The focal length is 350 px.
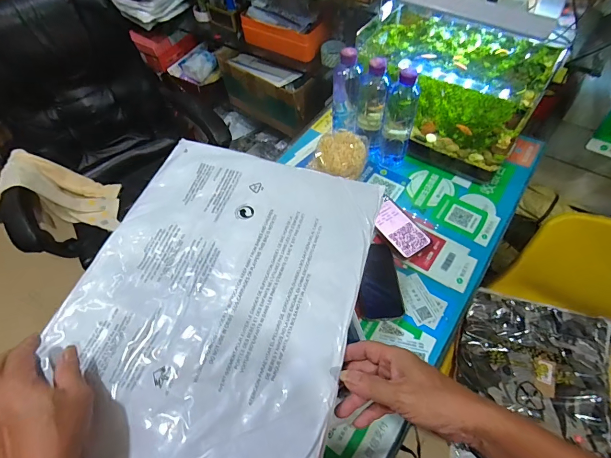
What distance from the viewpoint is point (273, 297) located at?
0.426 m

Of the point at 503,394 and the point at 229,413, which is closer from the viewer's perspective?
the point at 229,413

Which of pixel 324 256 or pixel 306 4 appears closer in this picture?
pixel 324 256

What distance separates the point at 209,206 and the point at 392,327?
0.371 m

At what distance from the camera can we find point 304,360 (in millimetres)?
391

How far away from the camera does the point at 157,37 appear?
4.926ft

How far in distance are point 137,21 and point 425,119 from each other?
125.5cm

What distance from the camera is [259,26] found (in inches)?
48.20

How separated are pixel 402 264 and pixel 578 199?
743mm

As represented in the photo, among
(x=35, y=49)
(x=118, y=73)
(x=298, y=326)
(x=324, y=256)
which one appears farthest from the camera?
(x=118, y=73)

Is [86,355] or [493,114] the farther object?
[493,114]

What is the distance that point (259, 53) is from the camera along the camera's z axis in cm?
134.9

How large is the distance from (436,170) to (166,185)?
23.11 inches

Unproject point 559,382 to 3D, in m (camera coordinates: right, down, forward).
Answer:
(0.632, 0.384, 0.876)

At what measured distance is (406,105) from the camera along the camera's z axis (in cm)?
68.4

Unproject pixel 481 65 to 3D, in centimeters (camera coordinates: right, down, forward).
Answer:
(36.9, -34.1, 74.4)

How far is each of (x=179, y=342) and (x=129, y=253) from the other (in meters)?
0.146

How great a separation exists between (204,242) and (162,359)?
0.152 m

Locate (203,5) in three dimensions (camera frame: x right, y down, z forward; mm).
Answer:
(-414, -903, 1417)

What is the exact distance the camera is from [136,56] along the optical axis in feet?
4.178

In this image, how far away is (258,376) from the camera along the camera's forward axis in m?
0.379

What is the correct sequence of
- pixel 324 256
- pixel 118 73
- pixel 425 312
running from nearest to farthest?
1. pixel 324 256
2. pixel 425 312
3. pixel 118 73

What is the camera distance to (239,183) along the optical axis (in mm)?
515
